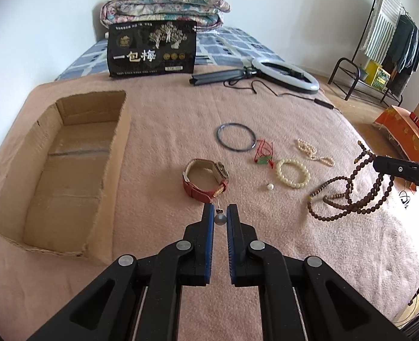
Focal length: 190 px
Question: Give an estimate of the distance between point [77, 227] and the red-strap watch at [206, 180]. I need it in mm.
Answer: 185 millimeters

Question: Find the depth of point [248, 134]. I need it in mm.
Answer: I'd say 325 millimeters.

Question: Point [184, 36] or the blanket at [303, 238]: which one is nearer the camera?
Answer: The blanket at [303, 238] is nearer.

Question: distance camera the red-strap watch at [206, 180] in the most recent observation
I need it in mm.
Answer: Looks like 255 millimeters.

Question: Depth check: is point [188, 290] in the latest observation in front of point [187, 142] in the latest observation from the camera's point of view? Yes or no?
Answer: Yes

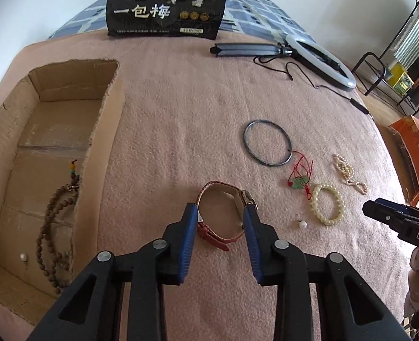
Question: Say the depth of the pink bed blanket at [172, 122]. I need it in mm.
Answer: Depth: 212 millimeters.

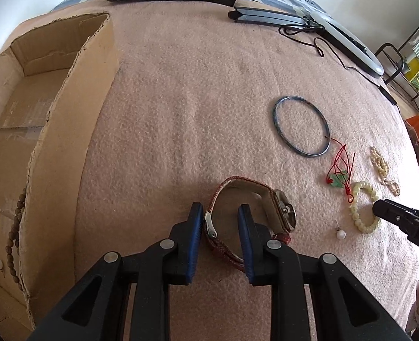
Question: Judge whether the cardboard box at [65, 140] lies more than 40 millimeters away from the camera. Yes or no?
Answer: Yes

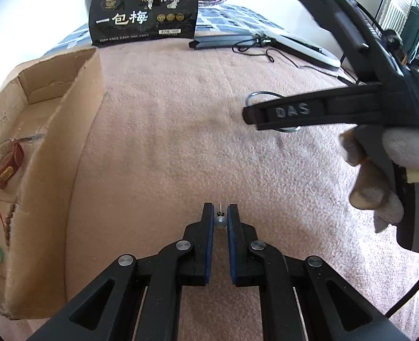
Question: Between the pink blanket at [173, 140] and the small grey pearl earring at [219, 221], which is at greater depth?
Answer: The pink blanket is further away.

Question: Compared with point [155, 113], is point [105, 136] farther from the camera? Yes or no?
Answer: No

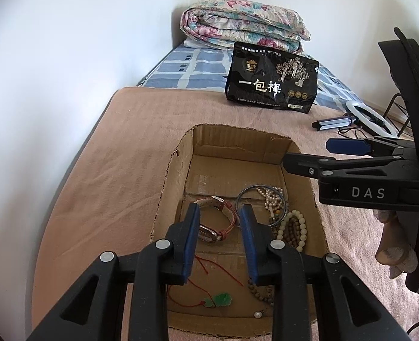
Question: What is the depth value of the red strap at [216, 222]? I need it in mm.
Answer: 236 millimeters.

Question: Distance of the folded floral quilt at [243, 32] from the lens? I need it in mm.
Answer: I'd say 795 millimeters.

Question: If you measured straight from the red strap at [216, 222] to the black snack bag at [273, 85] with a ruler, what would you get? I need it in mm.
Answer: Roughly 348 millimeters.

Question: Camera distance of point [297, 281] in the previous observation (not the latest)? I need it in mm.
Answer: Point [297, 281] in the previous observation (not the latest) sits about 62 millimeters away.

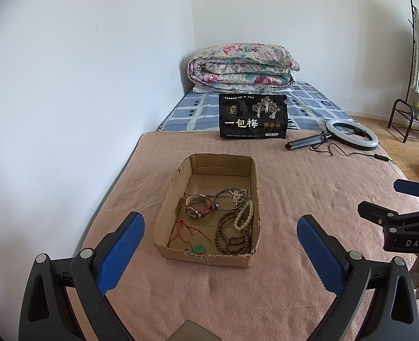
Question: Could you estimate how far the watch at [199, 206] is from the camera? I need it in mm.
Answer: Maybe 408 millimeters.

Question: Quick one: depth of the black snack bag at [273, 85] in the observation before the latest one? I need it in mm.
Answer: It's about 397 millimeters away.

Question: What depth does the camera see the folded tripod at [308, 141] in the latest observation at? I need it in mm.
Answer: It's about 553 millimeters away.

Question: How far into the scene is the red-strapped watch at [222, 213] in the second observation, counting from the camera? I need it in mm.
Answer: Approximately 178 millimeters.

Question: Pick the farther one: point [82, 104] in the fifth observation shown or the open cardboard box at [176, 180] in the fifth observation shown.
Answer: Point [82, 104] in the fifth observation shown, I'd say.

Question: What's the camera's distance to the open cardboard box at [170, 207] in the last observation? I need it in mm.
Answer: Approximately 368 millimeters.

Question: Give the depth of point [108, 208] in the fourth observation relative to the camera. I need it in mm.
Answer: I'd say 125 millimeters.

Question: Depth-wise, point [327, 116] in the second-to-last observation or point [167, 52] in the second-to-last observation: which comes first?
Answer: point [327, 116] in the second-to-last observation

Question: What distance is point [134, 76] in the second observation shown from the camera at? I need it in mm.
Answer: About 235 millimeters.

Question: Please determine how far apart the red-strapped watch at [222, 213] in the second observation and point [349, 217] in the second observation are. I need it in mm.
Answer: Around 186 millimeters.

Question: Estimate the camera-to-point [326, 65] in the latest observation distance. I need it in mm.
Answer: It's roughly 1292 millimeters from the lens.

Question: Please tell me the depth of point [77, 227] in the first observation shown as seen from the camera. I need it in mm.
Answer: Looks like 179 millimeters.

